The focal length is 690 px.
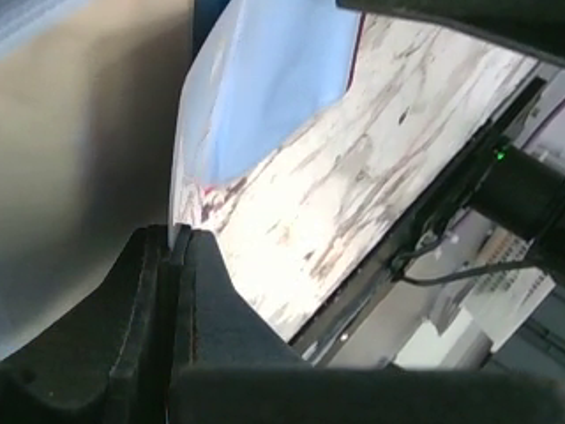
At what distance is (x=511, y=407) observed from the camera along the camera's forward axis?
34 millimetres

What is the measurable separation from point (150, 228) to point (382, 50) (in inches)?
5.72

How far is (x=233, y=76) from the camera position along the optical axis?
15.8 centimetres

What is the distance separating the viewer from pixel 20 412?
3.9 cm

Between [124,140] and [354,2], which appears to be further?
[354,2]

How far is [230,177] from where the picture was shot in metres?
0.190

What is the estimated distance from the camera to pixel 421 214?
52.6 centimetres

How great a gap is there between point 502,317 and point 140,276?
43.42 inches

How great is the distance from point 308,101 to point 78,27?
0.105 metres

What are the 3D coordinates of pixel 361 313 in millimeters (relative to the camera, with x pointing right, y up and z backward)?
(58, -76, -543)

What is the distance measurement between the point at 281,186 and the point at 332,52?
71 millimetres

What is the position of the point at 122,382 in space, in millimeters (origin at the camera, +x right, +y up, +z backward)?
(-16, -17, -70)

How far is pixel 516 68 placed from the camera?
50.3 cm

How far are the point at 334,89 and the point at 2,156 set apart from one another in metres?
0.124

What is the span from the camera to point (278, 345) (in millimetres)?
85

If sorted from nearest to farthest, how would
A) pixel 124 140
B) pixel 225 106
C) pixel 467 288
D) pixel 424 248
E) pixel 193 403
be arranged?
pixel 193 403, pixel 124 140, pixel 225 106, pixel 424 248, pixel 467 288

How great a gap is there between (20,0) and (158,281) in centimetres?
4.6

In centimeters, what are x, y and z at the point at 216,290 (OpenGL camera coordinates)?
(-1.0, -1.2, -10.4)

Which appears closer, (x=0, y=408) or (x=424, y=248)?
(x=0, y=408)

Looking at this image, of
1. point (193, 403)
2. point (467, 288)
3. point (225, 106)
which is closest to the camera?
point (193, 403)

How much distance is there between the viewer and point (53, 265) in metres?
0.131

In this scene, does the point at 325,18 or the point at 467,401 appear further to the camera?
the point at 325,18

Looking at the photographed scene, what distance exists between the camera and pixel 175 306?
99 millimetres
